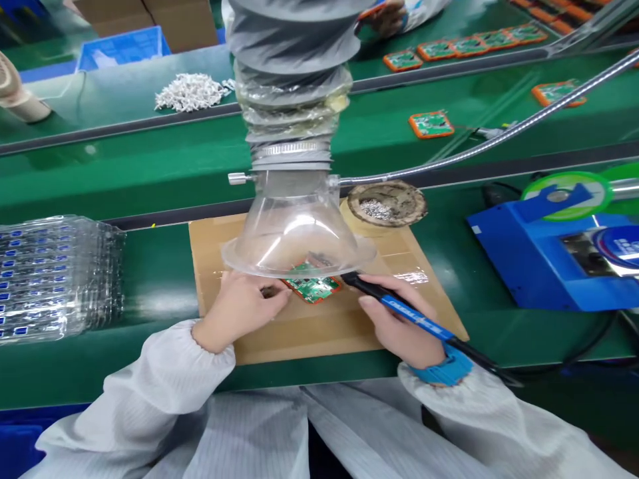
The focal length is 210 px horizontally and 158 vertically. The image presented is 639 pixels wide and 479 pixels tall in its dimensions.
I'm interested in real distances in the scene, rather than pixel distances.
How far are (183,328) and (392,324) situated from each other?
9.78 inches

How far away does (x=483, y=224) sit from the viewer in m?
0.417

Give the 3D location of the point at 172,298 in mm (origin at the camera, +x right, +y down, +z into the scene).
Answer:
(-314, 171, 386)

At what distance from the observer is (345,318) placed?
331 mm

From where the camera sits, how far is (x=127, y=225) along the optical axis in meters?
0.308

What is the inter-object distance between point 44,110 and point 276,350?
0.942 meters

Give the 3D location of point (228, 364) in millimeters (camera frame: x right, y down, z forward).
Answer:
(-103, 194, 223)

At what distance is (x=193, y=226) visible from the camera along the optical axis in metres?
0.332

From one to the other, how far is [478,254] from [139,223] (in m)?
0.581

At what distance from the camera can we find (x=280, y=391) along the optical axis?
1.000 ft

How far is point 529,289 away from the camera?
0.386m

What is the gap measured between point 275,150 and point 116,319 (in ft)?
1.317

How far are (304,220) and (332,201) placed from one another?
0.137ft

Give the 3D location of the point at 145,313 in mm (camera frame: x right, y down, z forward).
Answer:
(-309, 178, 305)

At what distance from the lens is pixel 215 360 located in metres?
0.210

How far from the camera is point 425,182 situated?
53.5cm

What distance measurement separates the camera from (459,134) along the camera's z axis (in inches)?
20.81
